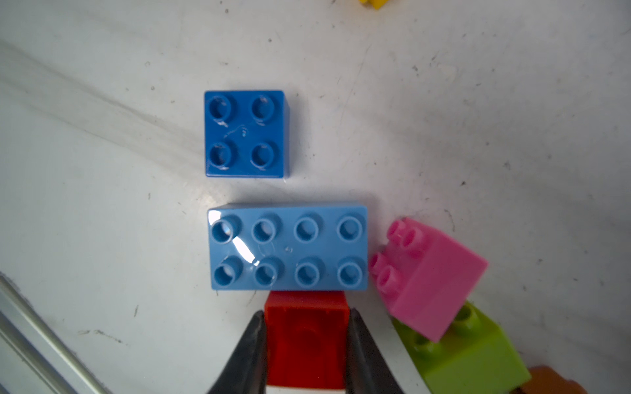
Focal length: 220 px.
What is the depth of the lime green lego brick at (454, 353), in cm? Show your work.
Real span ≈ 3.1 cm
Edge pixels: (419, 373), (501, 328)
Apparent span = sqrt((501 - 419)^2 + (373 - 328)^2) = 94 px
Distance from the camera = focal length * real span / apparent span = 220 * 3.1 / 94 = 7.3 cm
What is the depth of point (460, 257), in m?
0.073
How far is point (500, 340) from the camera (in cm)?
7.3
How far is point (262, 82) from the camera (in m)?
0.101
